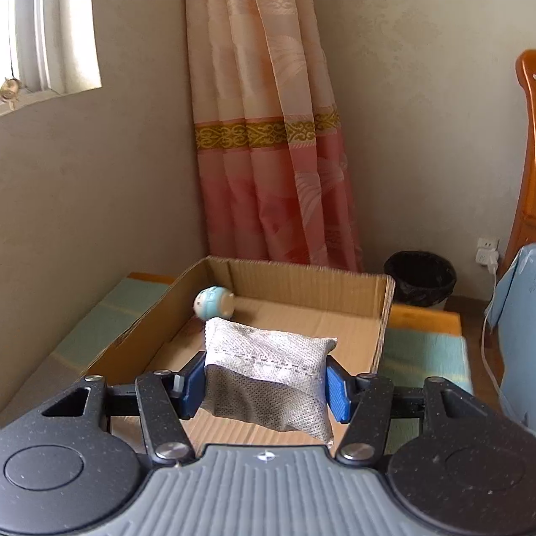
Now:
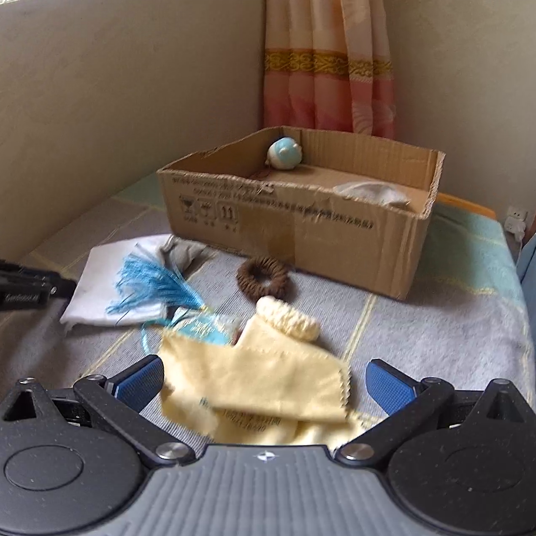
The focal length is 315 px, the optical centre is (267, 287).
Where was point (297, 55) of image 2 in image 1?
[228, 129]
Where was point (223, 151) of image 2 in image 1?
[140, 325]
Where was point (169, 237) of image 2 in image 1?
hidden
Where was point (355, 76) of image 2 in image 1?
[295, 143]
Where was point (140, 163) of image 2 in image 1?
[75, 303]
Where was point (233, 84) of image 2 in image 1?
[163, 176]
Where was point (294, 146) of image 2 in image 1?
[223, 296]
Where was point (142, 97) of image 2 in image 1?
[59, 234]
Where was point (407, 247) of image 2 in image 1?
hidden
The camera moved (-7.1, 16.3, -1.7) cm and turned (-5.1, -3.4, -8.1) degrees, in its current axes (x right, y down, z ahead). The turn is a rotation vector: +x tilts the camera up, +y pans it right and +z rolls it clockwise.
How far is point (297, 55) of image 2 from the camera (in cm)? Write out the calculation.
Match in image 1: (228, 129)
Lens distortion: too large to triangulate
Estimated depth ~ 64.1 cm
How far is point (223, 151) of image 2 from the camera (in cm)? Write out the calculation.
Match in image 1: (140, 325)
Lens distortion: too large to triangulate
Estimated depth ~ 36.3 cm
